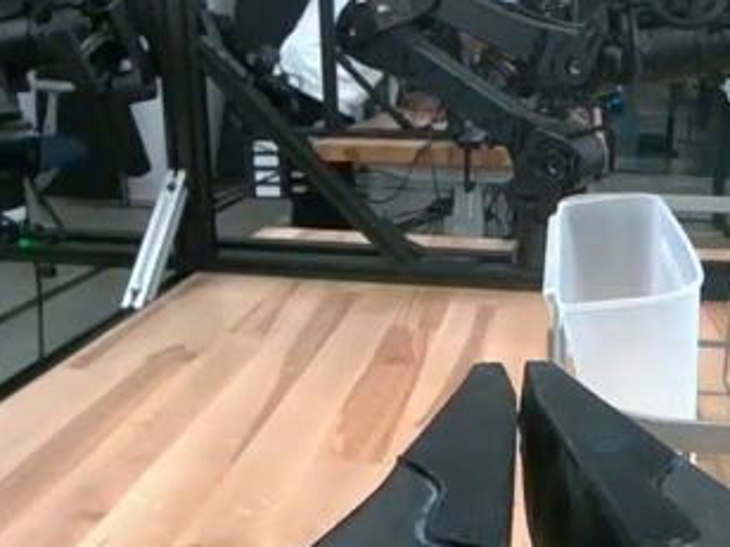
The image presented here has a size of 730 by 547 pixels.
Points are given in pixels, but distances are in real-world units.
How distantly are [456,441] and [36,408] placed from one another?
1.702 feet

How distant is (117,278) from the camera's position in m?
0.826

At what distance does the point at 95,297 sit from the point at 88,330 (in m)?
0.104

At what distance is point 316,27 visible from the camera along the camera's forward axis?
82.24 inches

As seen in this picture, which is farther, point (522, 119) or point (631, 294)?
point (522, 119)

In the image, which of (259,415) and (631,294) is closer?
(631,294)

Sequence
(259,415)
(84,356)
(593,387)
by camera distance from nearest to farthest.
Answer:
1. (593,387)
2. (259,415)
3. (84,356)

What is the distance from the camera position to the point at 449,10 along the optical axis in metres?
0.750

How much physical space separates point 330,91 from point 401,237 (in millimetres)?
1382

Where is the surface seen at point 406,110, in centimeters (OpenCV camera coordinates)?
(11.7, -43.5, 205.1)

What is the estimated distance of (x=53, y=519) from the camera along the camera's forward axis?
42.0 centimetres

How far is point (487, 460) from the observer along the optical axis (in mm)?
74

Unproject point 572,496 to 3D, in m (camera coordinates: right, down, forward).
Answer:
(0.021, 0.022, 0.075)

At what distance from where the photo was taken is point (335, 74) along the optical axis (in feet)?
6.792

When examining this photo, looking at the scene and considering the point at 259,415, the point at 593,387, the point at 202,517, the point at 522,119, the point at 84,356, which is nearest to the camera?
the point at 593,387

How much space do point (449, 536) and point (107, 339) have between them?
0.630 metres

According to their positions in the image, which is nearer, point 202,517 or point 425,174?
point 202,517

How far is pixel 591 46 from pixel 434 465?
2.159 feet

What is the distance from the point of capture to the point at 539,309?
27.31 inches

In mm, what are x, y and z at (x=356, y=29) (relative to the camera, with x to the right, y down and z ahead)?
(-6, -250, 794)

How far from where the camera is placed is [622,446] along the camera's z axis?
0.248 ft

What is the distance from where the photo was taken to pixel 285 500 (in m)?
0.425

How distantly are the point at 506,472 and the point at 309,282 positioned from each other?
718mm
